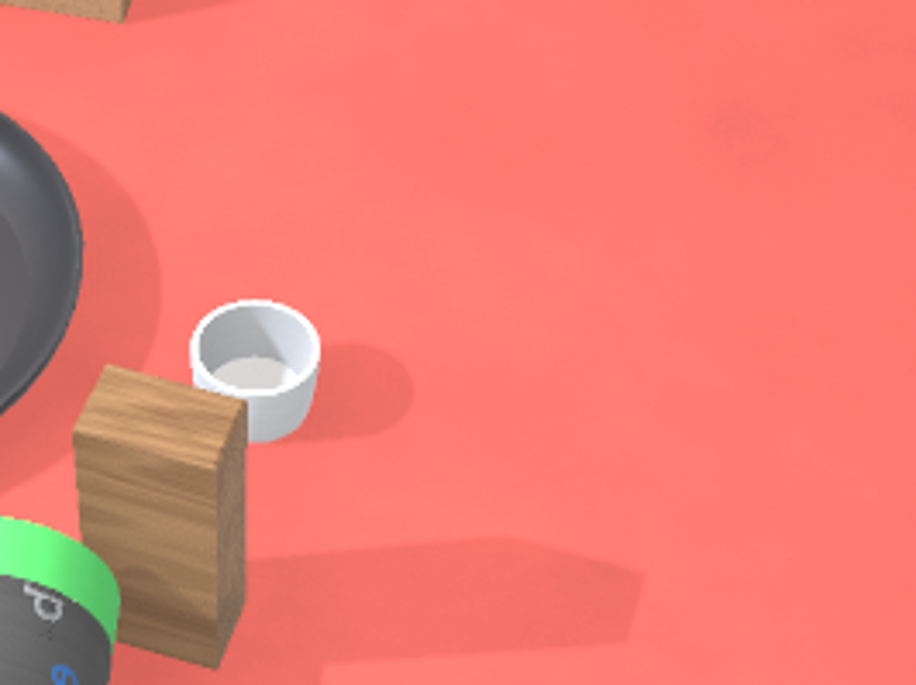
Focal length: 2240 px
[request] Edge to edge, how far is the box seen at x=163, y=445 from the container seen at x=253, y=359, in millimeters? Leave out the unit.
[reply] 46
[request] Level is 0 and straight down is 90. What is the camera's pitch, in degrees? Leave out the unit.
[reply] 48
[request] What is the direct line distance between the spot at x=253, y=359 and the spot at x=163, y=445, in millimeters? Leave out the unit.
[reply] 119
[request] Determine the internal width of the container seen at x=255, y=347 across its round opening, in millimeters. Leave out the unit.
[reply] 29
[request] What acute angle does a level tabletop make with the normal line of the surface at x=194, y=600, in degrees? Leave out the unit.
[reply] 0
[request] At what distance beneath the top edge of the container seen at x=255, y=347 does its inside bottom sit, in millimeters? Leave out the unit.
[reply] 18
